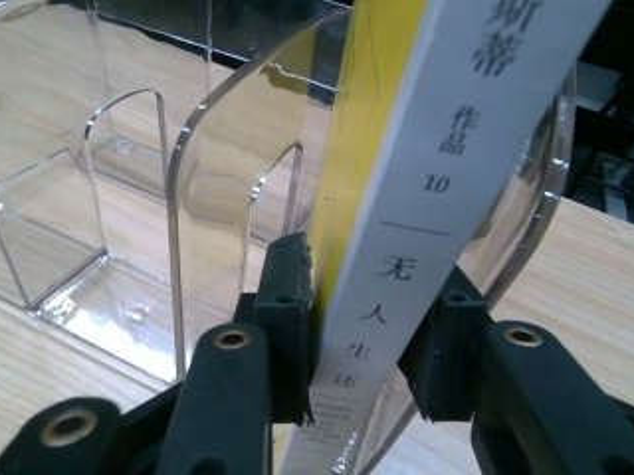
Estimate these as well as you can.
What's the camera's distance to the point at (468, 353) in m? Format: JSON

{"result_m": 0.075}

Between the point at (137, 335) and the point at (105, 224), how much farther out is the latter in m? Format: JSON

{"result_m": 0.047}

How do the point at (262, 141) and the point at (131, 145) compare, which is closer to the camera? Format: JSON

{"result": "point at (262, 141)"}

